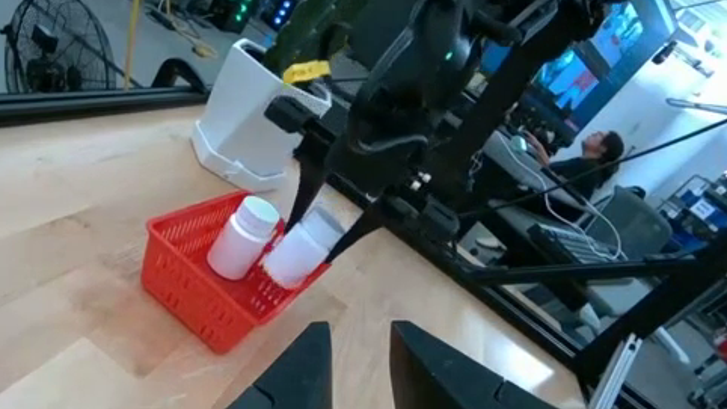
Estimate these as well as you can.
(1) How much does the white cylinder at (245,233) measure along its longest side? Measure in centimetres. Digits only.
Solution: 7.8
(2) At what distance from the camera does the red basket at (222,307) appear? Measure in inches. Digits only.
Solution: 13.8
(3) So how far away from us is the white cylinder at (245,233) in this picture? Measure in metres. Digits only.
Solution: 0.417
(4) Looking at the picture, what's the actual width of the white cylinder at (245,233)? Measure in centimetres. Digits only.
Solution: 3.8
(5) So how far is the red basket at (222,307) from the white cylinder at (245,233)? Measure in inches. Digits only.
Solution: 3.4
